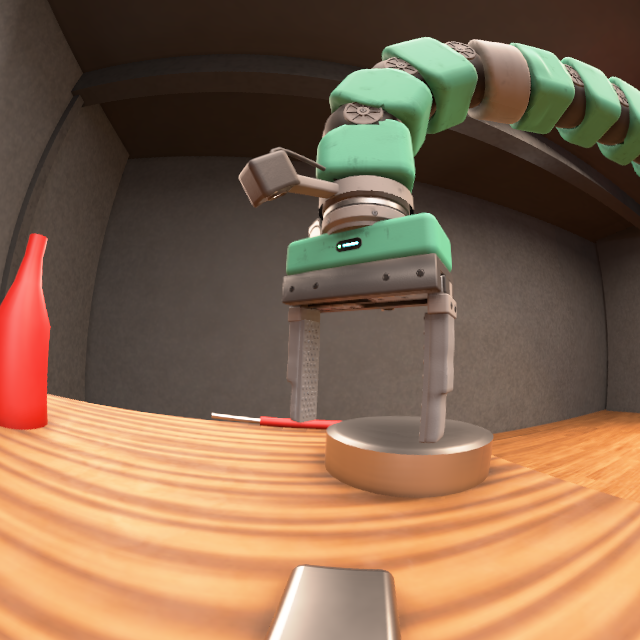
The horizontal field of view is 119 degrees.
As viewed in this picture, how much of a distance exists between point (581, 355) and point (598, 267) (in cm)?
221.5

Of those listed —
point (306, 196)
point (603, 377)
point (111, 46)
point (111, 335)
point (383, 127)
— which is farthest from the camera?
point (603, 377)

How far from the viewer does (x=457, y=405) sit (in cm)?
371.7

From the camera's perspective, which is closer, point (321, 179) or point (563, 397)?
point (321, 179)

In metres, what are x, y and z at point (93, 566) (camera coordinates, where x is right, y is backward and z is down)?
(-0.156, -0.121, 0.170)

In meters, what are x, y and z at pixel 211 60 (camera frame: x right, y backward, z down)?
(-0.977, -1.945, -2.336)

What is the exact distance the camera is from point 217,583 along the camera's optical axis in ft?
0.47

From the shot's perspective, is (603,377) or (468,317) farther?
(603,377)

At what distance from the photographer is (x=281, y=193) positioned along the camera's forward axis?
0.16m

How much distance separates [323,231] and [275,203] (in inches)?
148.84

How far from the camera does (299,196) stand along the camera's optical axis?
3730 millimetres

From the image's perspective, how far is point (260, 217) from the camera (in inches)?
142.22

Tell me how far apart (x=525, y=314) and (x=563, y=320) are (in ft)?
3.61

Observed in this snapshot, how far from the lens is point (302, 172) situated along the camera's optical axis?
149.01 inches

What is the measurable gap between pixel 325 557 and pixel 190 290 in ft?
11.68

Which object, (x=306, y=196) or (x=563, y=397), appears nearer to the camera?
(x=306, y=196)

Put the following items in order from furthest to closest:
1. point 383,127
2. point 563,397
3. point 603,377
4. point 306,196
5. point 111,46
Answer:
point 603,377 → point 563,397 → point 306,196 → point 111,46 → point 383,127

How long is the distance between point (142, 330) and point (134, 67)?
2896mm

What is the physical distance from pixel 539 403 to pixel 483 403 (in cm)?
128.7

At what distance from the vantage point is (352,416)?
348.2 centimetres

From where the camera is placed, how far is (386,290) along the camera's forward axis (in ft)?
0.56

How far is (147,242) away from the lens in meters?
3.34

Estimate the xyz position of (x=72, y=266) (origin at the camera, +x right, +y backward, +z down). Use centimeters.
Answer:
(-270.3, -255.8, -58.4)
